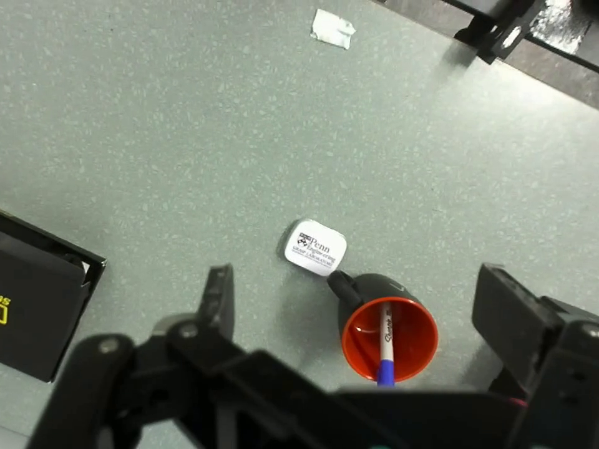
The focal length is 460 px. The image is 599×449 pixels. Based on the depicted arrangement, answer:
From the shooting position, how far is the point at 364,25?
1.493ft

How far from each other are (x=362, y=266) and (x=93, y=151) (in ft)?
1.032

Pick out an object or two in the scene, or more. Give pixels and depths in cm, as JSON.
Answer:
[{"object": "grey table", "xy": [162, 156], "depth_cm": 47.3}, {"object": "black mug cup", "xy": [374, 289], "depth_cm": 45.5}]

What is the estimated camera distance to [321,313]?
52.3 centimetres

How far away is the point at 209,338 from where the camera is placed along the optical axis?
11.1cm

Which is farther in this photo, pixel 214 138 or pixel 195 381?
pixel 214 138

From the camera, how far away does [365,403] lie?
92mm

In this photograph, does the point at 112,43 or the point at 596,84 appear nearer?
the point at 112,43

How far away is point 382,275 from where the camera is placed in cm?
51.2

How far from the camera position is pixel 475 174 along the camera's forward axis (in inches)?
19.48

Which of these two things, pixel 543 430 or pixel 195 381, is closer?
pixel 543 430

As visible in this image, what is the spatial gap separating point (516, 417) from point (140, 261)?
466mm

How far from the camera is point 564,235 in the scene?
0.514 metres

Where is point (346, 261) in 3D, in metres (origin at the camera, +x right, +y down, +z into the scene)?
(0.051, 0.041, 0.510)

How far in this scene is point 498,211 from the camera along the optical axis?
19.87 inches

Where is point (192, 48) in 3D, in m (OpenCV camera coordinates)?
(-0.107, -0.176, 0.451)

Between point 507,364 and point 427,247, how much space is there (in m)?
0.375

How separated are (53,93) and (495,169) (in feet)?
1.523
